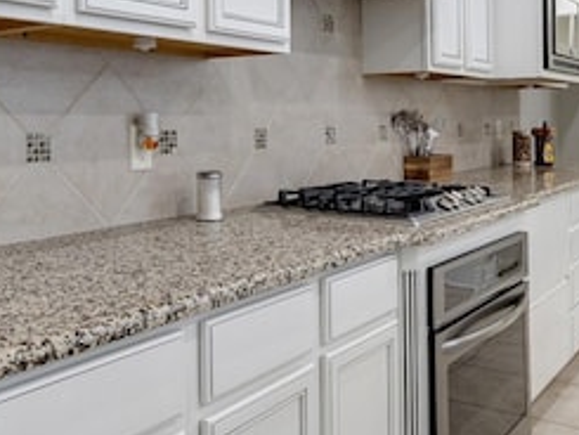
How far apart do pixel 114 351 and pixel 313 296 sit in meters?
0.55

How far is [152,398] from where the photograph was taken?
1.18 meters

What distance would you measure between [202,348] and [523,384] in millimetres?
1506

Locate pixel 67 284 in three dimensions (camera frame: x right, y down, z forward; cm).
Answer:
(-39, 11, 127)

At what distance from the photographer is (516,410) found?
2.40 m

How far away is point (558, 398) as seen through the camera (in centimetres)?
311

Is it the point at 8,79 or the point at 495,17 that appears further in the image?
the point at 495,17

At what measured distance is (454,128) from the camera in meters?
3.71

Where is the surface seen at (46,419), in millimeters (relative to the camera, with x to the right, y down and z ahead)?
(-326, 263, 1005)

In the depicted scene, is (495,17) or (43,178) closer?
(43,178)

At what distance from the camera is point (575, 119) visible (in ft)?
17.1

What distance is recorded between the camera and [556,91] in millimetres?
5158

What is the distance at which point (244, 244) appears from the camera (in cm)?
167

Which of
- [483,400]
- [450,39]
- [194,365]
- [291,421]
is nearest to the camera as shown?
[194,365]

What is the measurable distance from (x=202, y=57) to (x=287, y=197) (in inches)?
21.3

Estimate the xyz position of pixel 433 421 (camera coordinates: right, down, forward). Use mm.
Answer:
(362, 504, 1931)

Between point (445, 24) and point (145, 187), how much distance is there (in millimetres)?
1541

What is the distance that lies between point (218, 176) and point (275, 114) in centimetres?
50

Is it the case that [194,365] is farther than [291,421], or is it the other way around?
[291,421]

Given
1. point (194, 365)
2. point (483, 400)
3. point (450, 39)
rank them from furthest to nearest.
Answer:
point (450, 39), point (483, 400), point (194, 365)

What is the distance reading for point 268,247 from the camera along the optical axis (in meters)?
1.65

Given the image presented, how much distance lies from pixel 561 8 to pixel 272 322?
281 cm

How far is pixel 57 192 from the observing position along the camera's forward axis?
170cm
